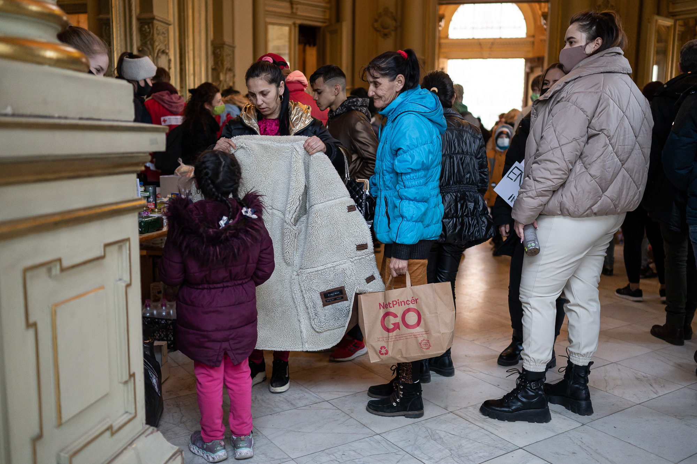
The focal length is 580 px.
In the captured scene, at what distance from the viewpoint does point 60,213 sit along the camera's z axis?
3.66ft

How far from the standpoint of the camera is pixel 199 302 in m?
2.11

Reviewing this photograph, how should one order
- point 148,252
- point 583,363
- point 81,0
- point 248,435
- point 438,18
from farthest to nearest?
point 438,18
point 81,0
point 148,252
point 583,363
point 248,435

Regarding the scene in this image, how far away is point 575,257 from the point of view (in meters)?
2.47

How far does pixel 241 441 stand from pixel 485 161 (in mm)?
1871

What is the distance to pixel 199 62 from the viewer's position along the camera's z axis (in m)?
8.09

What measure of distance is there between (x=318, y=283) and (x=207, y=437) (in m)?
0.79

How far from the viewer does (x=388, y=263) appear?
2674mm

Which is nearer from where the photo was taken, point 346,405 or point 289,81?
point 346,405

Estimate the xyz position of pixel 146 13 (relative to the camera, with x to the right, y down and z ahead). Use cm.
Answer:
(-224, -244, 644)

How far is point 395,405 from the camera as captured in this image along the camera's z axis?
8.59 ft

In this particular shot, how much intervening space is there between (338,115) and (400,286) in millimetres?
1304

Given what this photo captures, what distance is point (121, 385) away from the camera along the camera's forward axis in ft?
4.57

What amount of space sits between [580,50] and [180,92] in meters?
6.23

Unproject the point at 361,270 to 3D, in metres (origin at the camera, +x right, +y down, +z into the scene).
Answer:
(0.06, 0.17, 2.62)

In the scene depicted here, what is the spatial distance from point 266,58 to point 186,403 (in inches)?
70.4

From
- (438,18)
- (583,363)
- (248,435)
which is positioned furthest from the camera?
(438,18)

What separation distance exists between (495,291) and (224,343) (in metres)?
3.30

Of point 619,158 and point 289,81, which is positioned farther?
point 289,81

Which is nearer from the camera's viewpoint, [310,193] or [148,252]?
[310,193]

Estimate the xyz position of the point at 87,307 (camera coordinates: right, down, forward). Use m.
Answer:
(-0.56, 0.16, 1.25)

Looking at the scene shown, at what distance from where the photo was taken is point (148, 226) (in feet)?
10.00

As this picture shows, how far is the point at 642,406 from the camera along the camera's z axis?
2.76 metres
